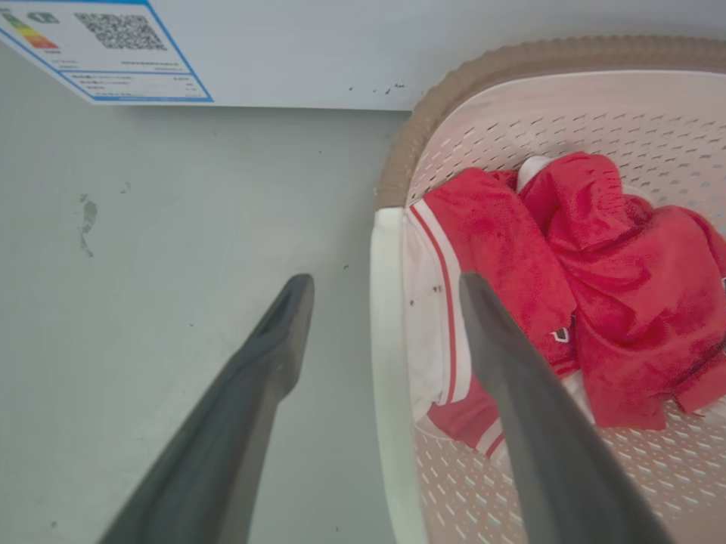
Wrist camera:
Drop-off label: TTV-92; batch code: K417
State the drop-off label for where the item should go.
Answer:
TTV-92
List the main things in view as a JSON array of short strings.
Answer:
["laundry basket", "red and white clothing", "white appliance or box-like object", "label with a QR code", "grey floor", "two dark gripper fingers"]
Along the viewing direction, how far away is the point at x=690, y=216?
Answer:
Approx. 24.3 cm
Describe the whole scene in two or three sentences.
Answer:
A view from above shows a pale perforated basket with a brown rim, holding red and white fabric items, on a grey floor. A white surface with a label and QR code runs along the top, and two dark, blurry gripper fingers reach in from the bottom.
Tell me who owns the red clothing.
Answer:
Can't tell from the photo.
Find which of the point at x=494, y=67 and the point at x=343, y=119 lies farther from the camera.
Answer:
The point at x=343, y=119
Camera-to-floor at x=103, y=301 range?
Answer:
Approx. 26.3 cm
